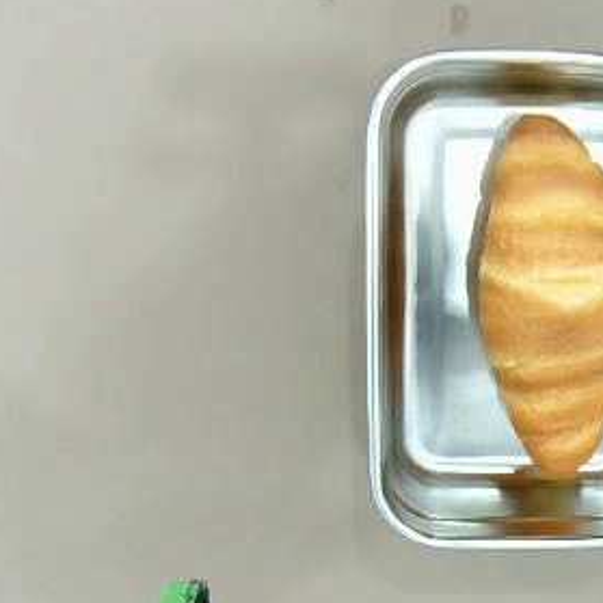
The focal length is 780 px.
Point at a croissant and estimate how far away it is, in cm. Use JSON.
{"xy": [563, 271], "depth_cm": 28.0}
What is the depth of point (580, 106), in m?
0.301
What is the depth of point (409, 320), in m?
0.330
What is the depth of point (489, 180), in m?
0.313
